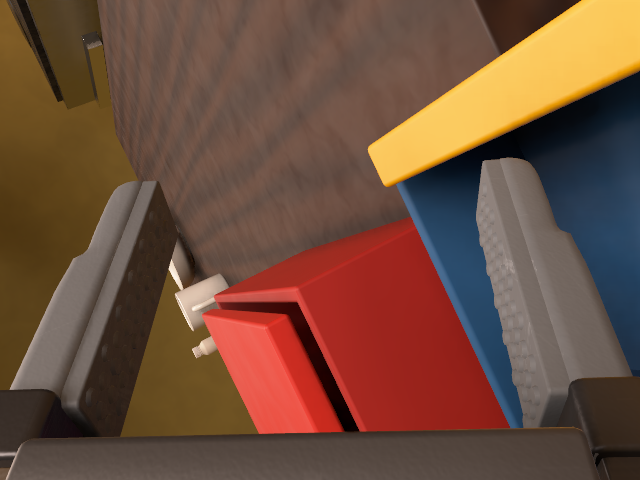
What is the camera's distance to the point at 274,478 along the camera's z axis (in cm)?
6.6

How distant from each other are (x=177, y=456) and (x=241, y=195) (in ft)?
2.128

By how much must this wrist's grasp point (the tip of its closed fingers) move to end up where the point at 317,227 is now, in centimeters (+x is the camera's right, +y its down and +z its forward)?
(-0.2, -0.2, 38.0)

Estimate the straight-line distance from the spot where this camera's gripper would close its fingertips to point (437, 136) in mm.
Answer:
48

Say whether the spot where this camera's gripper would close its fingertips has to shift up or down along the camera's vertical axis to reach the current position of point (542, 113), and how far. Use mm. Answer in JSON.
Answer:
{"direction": "up", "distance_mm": 18}

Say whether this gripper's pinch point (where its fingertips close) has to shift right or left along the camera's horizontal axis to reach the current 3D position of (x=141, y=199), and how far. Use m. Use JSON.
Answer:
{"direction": "left", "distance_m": 0.038}

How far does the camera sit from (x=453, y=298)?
0.715 feet

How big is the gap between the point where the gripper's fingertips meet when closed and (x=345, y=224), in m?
0.319

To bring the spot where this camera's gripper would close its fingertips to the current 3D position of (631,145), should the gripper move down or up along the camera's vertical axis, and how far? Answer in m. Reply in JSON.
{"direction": "up", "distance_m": 0.021}

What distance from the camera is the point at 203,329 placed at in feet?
16.801

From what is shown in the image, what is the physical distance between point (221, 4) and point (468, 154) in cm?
33.1

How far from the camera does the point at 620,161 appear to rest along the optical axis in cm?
19.3

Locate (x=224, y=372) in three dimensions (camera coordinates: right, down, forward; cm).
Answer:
(-84.4, 117.0, 513.6)

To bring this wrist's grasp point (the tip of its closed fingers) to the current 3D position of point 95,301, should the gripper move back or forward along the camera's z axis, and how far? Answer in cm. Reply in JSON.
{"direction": "back", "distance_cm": 2.8}

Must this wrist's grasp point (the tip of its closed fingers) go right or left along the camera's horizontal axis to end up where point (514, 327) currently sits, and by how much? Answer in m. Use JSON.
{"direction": "right", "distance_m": 0.033}

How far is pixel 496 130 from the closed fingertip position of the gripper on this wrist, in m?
0.045

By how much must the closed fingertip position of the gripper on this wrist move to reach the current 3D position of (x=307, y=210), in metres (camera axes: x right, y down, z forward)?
(-0.011, -0.017, 0.384)

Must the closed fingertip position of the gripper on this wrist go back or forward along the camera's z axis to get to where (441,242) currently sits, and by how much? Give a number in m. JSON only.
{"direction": "forward", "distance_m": 0.088}

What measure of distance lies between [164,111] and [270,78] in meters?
0.515

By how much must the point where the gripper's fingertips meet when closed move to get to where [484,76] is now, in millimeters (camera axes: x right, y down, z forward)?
(37, -28, 3)
